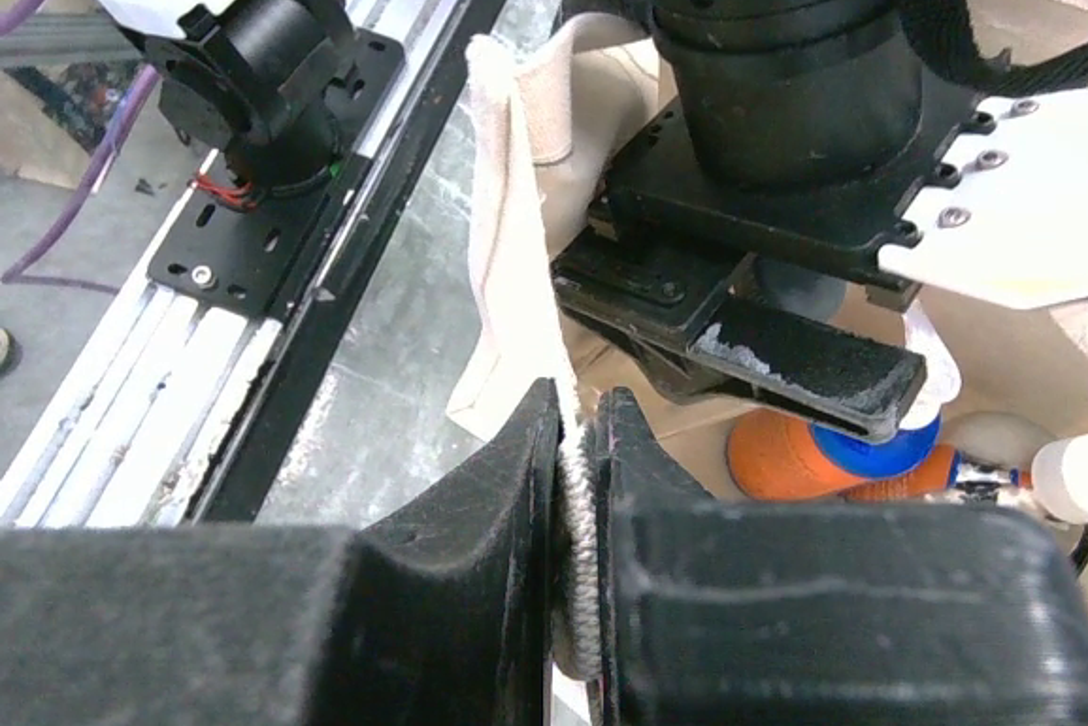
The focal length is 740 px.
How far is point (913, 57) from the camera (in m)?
0.156
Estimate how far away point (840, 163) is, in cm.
16.4
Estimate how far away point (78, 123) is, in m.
1.129
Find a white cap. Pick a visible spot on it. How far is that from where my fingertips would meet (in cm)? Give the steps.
Where the fingertips would meet: at (602, 393), depth ≈ 14.9 cm
White cap: at (1083, 476), depth ≈ 26.3 cm
Forward = object depth − fingertip depth = 26.3 − 14.9 = 11.4 cm
Right of the fingertips ≈ 17.0 cm
Down from the fingertips ≈ 4.3 cm
Distance = √(forward² + right² + down²) = √(11.4² + 17.0² + 4.3²) = 20.9 cm
